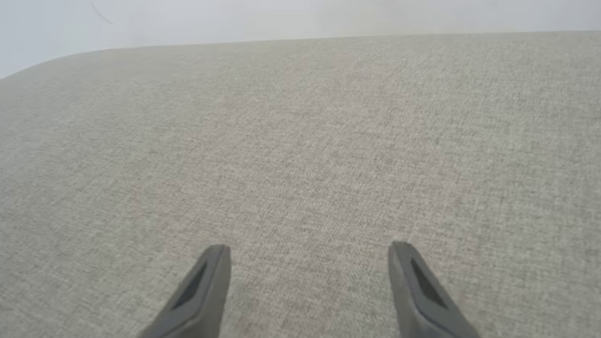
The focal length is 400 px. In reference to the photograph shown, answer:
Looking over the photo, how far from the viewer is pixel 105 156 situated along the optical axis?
21.1cm

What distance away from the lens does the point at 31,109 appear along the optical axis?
1.039ft

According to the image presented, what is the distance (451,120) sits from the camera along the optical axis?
0.553 feet

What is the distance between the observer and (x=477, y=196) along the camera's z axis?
0.13 metres

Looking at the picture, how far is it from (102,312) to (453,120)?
0.15 m

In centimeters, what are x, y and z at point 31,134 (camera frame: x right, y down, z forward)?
(-17.1, -2.1, 26.7)

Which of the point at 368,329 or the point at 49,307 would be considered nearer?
the point at 368,329

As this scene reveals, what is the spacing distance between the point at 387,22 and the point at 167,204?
0.40 meters

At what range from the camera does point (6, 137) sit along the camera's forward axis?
275mm

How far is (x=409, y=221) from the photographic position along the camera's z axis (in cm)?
12.4

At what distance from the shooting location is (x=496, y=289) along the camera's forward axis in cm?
9.6

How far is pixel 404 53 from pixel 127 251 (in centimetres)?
18.6

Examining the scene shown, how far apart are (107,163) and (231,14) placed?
42.5 cm

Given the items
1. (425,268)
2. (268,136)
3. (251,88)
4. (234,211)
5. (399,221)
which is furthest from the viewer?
(251,88)

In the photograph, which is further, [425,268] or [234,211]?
[234,211]

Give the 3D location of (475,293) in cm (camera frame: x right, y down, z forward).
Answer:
(4.6, 3.2, 9.7)

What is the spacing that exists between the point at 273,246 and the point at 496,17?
40.9cm

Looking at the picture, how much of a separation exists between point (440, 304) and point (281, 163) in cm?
9.9

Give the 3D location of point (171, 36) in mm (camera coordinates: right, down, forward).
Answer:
(-190, -193, 645)

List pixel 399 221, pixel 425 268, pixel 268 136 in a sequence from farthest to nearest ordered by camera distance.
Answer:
pixel 268 136 > pixel 399 221 > pixel 425 268

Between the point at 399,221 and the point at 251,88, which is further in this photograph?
the point at 251,88

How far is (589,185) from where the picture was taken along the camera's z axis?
0.12m

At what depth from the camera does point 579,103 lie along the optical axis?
15.9 centimetres
